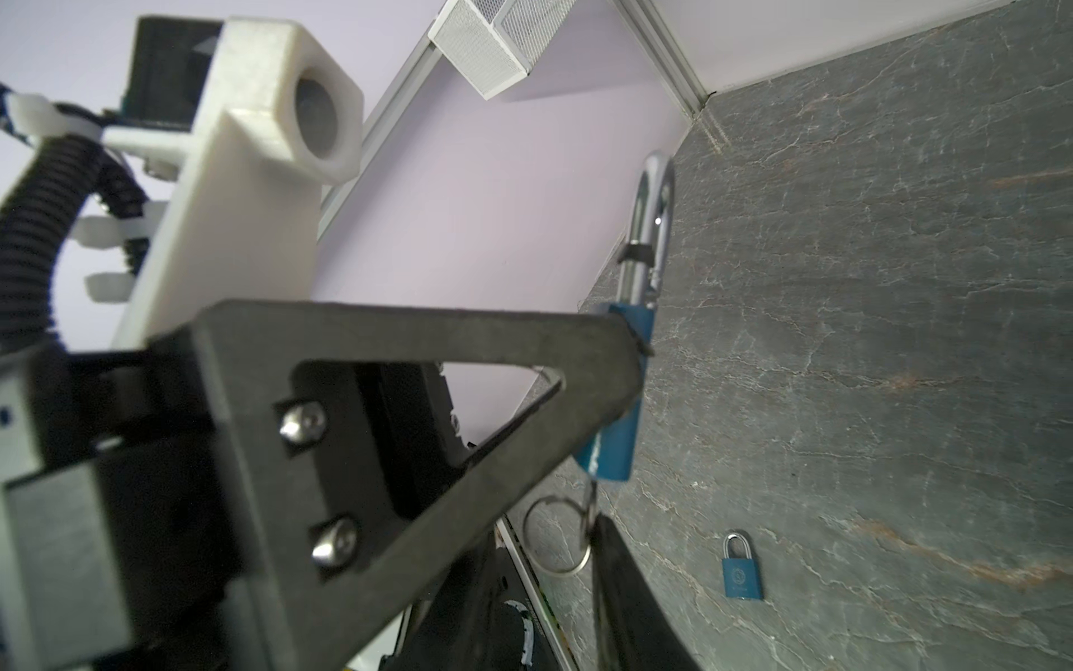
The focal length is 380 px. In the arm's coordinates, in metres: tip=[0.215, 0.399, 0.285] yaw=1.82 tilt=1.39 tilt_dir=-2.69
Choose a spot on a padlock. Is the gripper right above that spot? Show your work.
Padlock: pixel (739, 569)
Spot straight below the gripper: (538, 537)
Offset right in the image ≈ -0.057 m, ignoring height (the point only appears right of the landing spot because of the viewpoint)
Offset up in the image ≈ 0.056 m, ignoring height (the point only appears below the landing spot because of the viewpoint)
Image right, in the arm's axes = (cos(yaw), sin(yaw)) = (cos(1.82), sin(1.82)) = (-0.247, 0.969)
Image up, in the arm's axes = (-sin(yaw), cos(yaw)) = (-0.969, -0.247)
Move = offset right · image right + offset up · image up = -0.057 · (-0.247, 0.969) + 0.056 · (-0.969, -0.247) = (-0.040, -0.069) m
Target = tip + move = (0.215, 0.399) + (-0.040, -0.069) = (0.175, 0.330) m
Length of the move = √((-0.040)² + (-0.069)²) = 0.080 m
Lined up (within 0.02 m)? 0.080 ≥ 0.02, so no
